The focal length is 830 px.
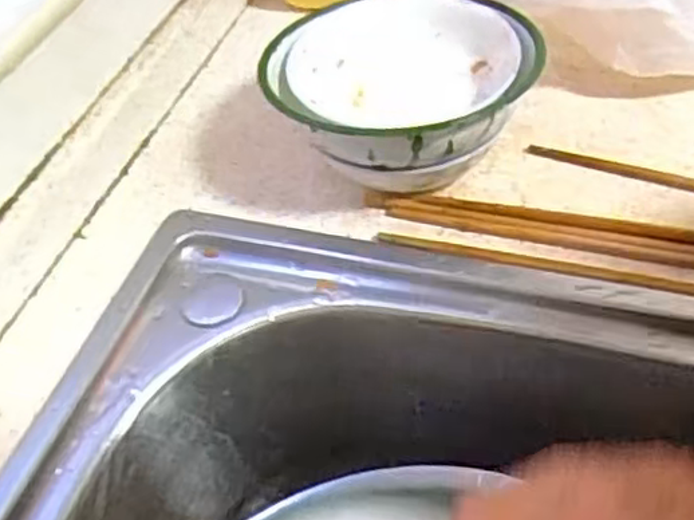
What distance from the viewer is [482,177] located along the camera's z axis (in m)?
0.51

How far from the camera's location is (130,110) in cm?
55.5

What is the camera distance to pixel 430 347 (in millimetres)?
473

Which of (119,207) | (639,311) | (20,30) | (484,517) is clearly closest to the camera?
(484,517)

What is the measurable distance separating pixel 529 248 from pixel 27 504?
28.1 cm

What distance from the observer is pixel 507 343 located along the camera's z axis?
1.485ft

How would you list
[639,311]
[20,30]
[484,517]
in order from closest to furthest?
[484,517] < [639,311] < [20,30]

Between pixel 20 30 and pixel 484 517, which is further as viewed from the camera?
pixel 20 30

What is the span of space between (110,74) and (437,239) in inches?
9.67

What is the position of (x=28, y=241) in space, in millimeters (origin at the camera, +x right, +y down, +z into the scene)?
(-177, -12, 484)

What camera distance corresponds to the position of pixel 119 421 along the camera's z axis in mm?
441

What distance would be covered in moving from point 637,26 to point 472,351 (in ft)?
0.73

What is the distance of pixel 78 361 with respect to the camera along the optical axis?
46.0 cm

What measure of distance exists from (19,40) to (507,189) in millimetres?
295

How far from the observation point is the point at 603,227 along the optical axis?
1.503 ft

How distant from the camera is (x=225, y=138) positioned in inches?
22.14

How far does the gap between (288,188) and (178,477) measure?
178 mm

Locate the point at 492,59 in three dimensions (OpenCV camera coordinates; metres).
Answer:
(0.091, -0.125, 0.499)

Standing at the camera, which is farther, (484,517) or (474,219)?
(474,219)

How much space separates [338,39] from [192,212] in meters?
0.14

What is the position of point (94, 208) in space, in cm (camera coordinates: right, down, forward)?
(-15.6, -3.4, 53.2)

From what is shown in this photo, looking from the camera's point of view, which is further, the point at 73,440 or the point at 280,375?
the point at 280,375

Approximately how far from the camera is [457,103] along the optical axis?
509 mm
